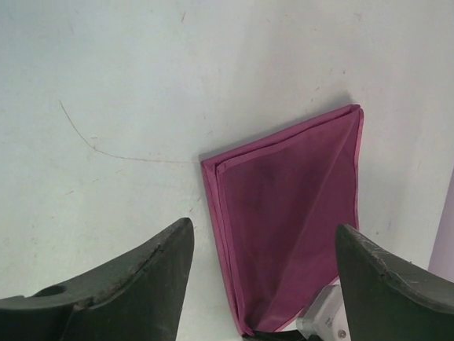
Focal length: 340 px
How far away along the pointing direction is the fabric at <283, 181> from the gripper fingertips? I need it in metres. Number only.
0.158

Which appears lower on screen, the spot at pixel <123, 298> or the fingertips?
the spot at pixel <123, 298>

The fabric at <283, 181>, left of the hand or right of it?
right

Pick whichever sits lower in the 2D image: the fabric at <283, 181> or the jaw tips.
the jaw tips

